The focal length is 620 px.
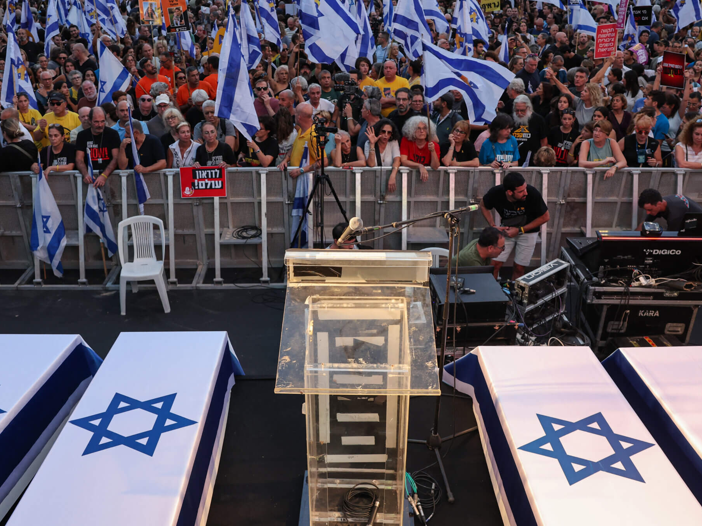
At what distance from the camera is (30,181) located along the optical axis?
8101mm

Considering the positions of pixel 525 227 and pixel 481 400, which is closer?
pixel 481 400

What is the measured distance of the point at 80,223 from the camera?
7951 millimetres

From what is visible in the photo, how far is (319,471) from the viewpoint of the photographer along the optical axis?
3693 mm

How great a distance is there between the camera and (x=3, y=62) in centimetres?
1310

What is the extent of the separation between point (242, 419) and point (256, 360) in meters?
1.11

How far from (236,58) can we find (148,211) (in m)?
2.41

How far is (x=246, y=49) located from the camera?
28.7 ft

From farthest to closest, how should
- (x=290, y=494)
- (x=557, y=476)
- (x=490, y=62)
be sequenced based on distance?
(x=490, y=62) > (x=290, y=494) > (x=557, y=476)

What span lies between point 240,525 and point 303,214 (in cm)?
432

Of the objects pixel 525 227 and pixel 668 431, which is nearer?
pixel 668 431

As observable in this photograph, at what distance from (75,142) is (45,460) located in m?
5.59

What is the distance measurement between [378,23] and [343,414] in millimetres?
16521

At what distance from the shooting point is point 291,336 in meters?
3.37

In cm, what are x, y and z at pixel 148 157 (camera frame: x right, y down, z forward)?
(-272, -141, 816)

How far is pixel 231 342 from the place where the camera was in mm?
6808

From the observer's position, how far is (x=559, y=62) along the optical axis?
11.5 m

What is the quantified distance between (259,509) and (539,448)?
2.00 metres

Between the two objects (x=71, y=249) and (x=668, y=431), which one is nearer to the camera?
(x=668, y=431)

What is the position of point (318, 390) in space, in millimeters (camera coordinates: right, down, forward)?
(-169, 649, 3125)

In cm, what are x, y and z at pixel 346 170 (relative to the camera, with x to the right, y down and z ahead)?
(-6, -123, 816)

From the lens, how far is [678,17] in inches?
540

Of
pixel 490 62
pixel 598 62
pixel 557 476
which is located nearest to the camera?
pixel 557 476
